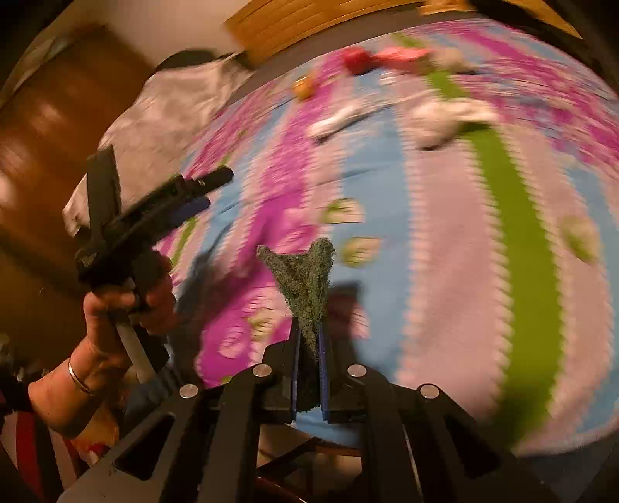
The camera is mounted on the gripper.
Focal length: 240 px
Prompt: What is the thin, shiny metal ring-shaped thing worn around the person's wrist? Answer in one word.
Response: Bracelet

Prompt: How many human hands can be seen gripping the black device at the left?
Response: One hand

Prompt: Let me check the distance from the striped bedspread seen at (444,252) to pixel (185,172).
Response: 843 mm

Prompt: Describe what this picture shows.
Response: A gripper holds a piece of dark grey-green cloth above a bed with a colourful striped cover, while a person's hand at the left holds another black device and a few small items lie farther back on the bed.

